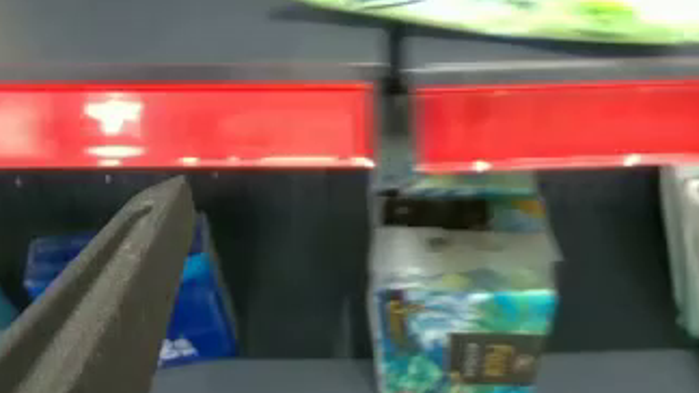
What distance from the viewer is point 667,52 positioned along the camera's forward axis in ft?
1.048

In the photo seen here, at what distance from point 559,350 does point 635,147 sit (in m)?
0.397

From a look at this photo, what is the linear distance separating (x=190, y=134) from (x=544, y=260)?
0.283 m

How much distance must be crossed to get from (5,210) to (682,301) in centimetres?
71.5

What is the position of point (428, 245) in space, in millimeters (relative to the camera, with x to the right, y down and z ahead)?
(59, 37, 519)

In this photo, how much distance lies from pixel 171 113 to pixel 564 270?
518 millimetres

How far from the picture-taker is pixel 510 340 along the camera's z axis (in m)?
0.542

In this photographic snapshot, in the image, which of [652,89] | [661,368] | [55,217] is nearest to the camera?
[652,89]

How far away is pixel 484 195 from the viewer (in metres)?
0.559

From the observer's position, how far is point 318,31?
34.9 centimetres

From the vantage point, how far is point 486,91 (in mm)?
322

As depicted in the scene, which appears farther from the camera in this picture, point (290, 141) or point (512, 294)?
point (512, 294)

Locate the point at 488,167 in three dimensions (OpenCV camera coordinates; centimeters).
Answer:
(6.6, -1.3, 32.8)

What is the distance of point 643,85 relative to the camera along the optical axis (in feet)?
1.045

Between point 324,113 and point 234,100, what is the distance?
0.041 meters

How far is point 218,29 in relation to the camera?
356mm

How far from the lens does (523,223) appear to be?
0.532m

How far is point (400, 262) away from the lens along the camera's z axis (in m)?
0.510

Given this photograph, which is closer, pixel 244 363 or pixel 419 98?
pixel 419 98

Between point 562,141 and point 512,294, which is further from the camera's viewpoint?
point 512,294

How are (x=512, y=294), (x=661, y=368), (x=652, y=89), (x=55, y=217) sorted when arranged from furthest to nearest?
(x=55, y=217) → (x=661, y=368) → (x=512, y=294) → (x=652, y=89)

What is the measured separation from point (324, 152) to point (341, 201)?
0.471 m

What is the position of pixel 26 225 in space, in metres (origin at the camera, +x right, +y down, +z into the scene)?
(-0.354, 0.034, 0.813)
